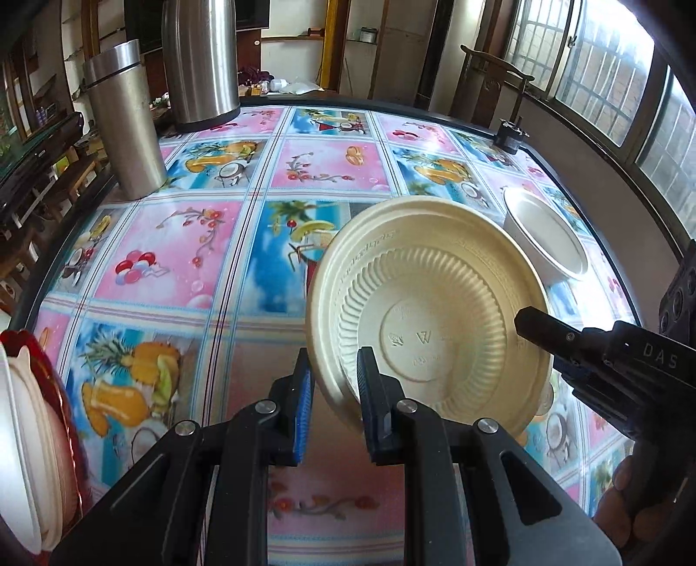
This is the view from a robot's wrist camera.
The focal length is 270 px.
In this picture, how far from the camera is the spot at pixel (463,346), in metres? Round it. 0.15 m from the camera.
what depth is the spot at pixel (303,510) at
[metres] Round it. Depth: 0.11 m.
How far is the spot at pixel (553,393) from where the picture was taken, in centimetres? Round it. It's 15 cm away.
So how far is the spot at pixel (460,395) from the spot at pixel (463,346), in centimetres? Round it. Best guess: 3 cm.
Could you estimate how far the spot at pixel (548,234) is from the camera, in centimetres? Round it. That's 23 cm.
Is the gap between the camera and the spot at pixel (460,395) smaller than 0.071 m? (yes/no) No
